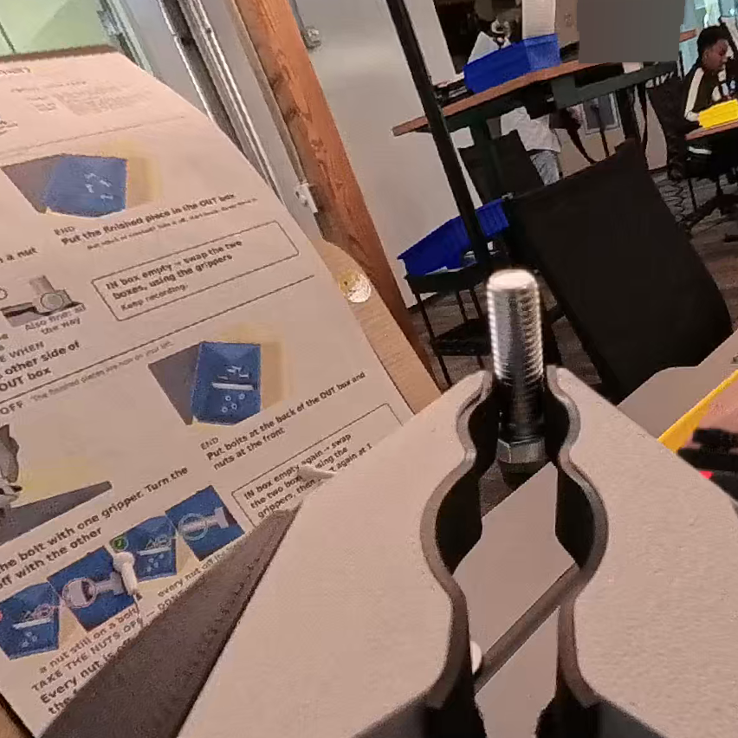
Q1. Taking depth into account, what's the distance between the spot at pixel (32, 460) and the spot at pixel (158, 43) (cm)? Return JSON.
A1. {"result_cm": 426.0}

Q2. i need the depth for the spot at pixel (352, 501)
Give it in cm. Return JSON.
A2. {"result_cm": 9.9}

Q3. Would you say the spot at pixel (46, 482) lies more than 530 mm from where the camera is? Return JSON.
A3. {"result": false}

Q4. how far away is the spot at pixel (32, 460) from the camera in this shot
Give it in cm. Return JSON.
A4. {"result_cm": 41.4}

